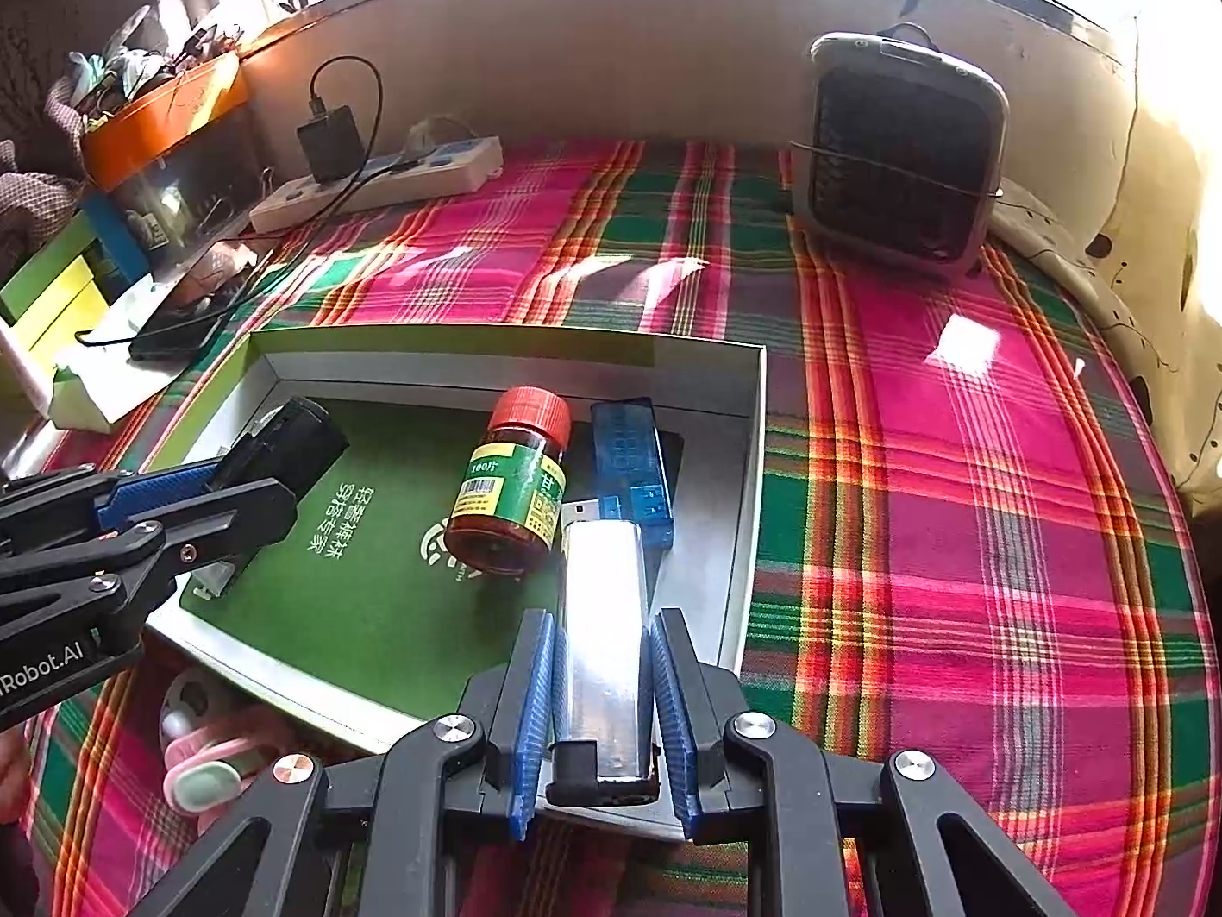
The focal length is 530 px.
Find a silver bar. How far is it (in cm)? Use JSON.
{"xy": [604, 639], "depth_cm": 12.0}
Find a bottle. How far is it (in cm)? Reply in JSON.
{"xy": [514, 484], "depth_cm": 15.0}
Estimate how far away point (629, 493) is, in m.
0.163
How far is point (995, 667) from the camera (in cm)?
12.9
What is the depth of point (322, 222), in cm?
38.4
